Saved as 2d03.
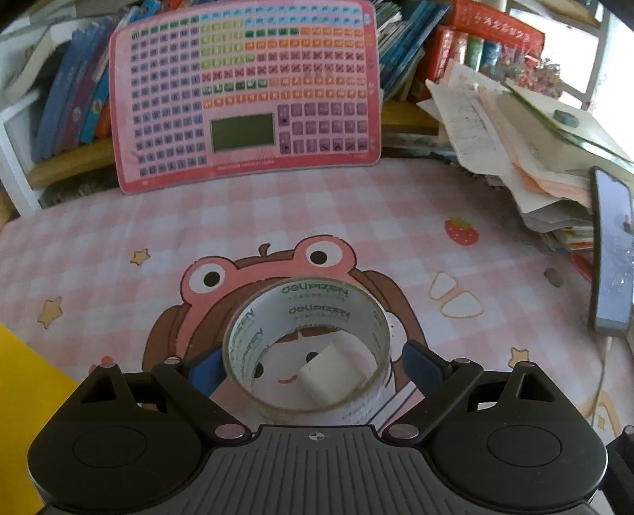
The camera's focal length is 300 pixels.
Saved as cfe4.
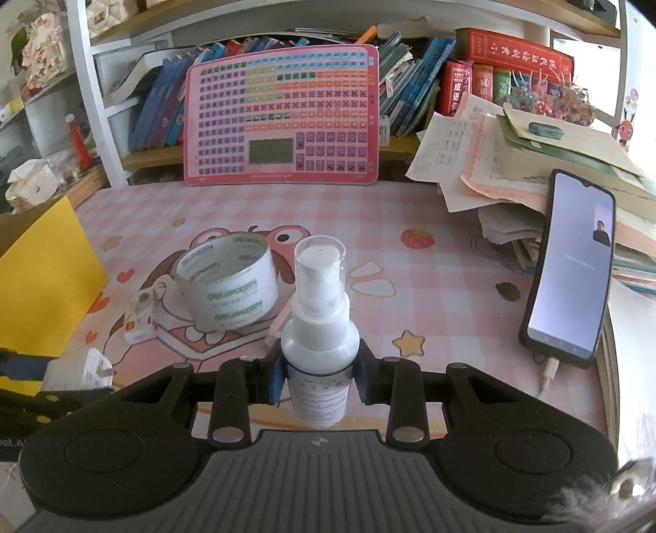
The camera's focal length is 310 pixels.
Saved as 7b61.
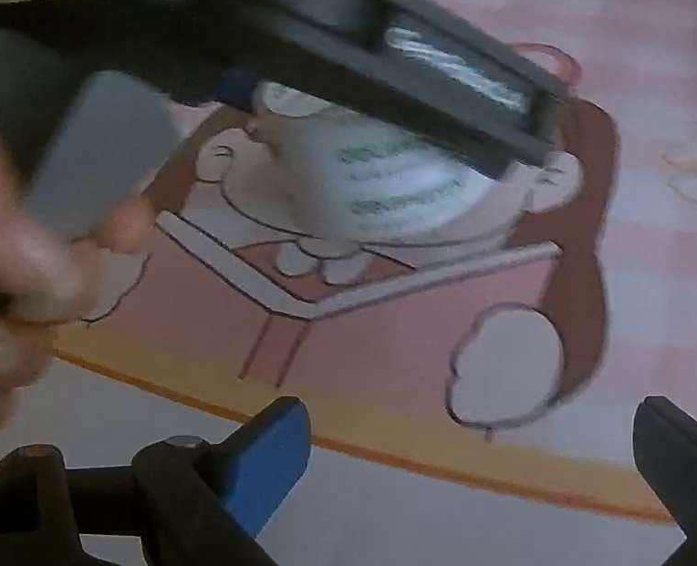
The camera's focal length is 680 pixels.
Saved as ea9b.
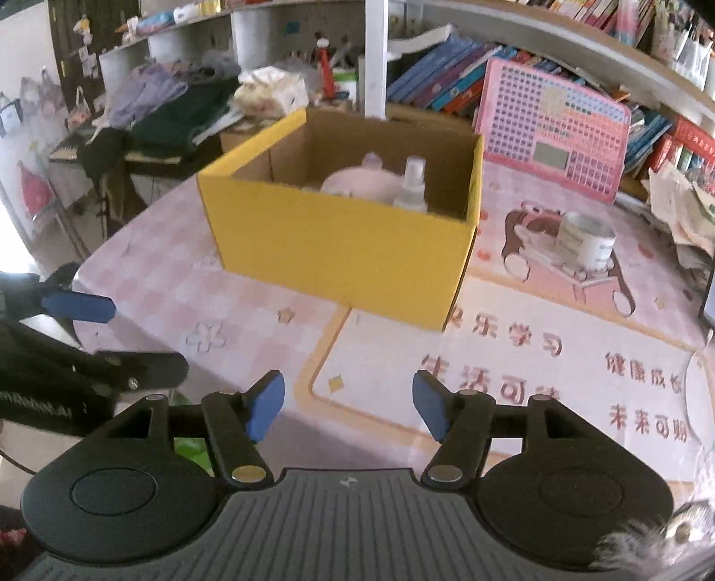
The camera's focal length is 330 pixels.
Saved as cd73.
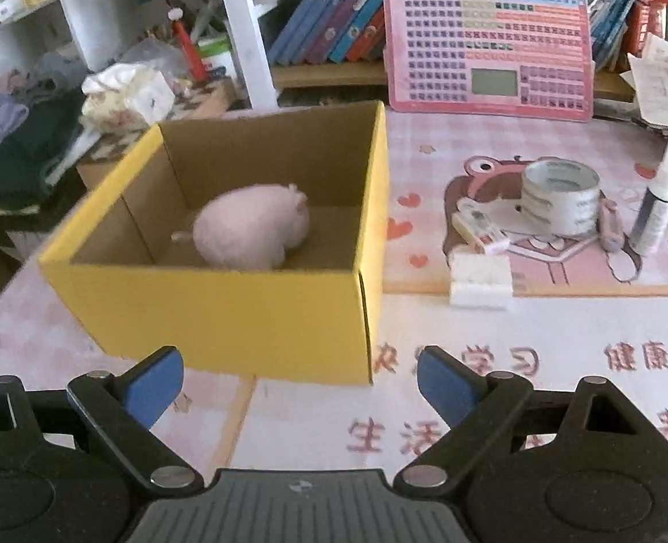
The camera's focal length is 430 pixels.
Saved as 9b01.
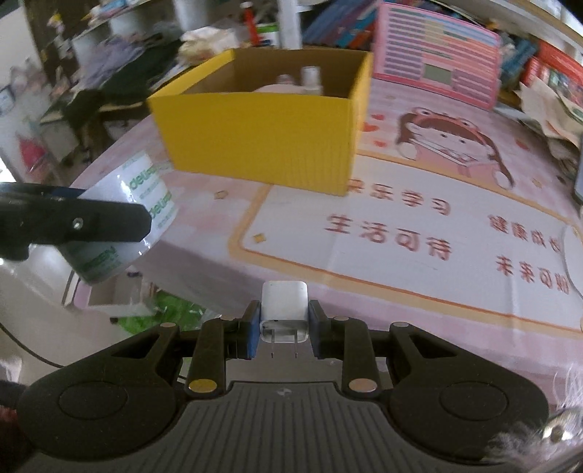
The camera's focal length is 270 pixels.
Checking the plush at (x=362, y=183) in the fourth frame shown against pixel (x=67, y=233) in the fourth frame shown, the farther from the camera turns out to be pixel (x=67, y=233) in the fourth frame shown.
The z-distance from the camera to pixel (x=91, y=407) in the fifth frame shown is 7.3 cm.
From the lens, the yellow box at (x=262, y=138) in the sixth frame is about 26.8 cm away.
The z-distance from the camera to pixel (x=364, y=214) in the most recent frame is 28.0 cm.
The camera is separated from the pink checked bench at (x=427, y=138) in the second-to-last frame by 53.8 cm.
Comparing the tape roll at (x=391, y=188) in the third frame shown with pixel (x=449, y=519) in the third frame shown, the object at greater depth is the tape roll at (x=391, y=188) in the third frame shown.
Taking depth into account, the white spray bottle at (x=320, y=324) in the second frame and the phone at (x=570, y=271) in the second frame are 21.9 cm apart.
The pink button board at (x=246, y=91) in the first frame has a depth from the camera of 26.9 cm.
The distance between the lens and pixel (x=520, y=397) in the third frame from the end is 24.8 cm.
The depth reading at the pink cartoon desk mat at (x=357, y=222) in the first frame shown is 26.8 cm.
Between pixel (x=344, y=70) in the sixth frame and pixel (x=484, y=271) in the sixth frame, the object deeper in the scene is pixel (x=344, y=70) in the sixth frame.
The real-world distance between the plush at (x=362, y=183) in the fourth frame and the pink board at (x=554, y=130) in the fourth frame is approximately 45.4 cm.
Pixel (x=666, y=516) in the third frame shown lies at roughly 15.6 cm from the camera.
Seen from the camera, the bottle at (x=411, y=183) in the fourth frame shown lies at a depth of 27.7 cm.
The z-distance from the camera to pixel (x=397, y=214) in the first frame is 27.9 cm.
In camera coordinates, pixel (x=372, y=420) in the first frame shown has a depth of 15.8 cm.
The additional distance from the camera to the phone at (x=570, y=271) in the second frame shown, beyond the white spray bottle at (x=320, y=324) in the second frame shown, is 8.7 cm.
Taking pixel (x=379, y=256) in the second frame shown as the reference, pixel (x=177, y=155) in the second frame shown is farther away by 20.0 cm.
